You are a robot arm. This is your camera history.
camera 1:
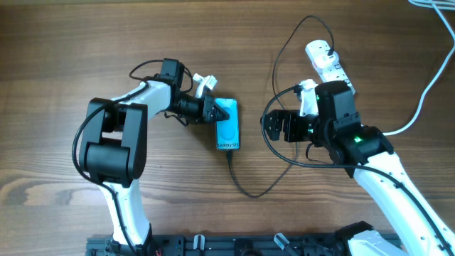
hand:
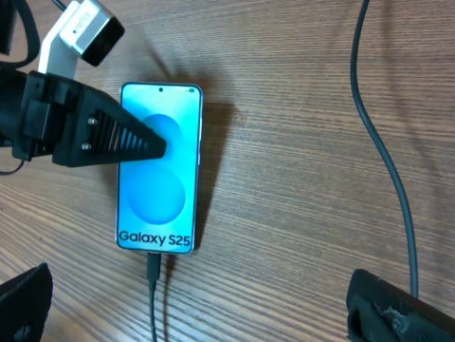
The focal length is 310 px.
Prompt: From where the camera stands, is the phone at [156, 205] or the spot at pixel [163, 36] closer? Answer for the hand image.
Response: phone at [156, 205]

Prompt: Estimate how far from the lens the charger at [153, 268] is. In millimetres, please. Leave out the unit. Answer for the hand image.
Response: 275

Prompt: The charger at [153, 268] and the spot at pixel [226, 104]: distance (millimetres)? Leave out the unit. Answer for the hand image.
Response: 163

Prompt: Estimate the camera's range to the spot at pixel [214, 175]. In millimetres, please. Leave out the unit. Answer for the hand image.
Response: 273

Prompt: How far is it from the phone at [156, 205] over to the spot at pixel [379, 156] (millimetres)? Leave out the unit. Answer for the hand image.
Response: 174

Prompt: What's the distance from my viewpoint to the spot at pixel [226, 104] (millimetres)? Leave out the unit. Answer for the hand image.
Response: 277

